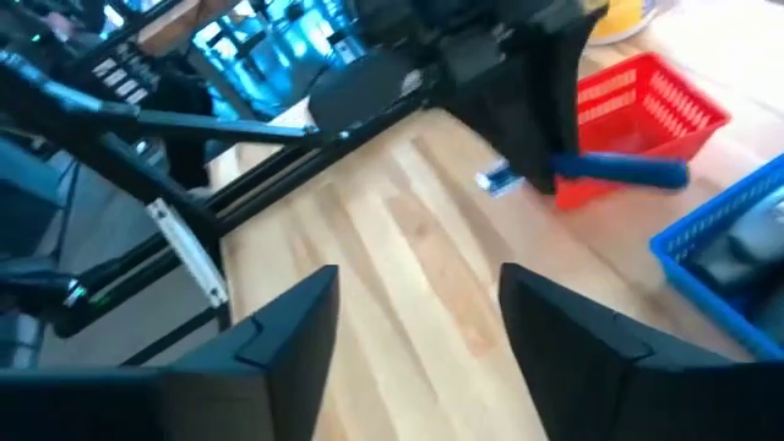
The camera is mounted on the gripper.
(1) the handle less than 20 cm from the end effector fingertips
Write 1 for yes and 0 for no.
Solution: 1
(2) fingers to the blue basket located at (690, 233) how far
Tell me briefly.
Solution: Approximately 28.1 cm.
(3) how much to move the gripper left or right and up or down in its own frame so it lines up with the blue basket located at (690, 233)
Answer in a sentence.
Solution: It's 21.2 cm right and 5.7 cm down in the gripper's frame.
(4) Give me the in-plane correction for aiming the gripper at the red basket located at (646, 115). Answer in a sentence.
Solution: Move 25.0 cm right and 1.3 cm up.
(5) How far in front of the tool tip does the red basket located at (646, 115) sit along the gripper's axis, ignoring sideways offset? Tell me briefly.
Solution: 32.0 cm more.
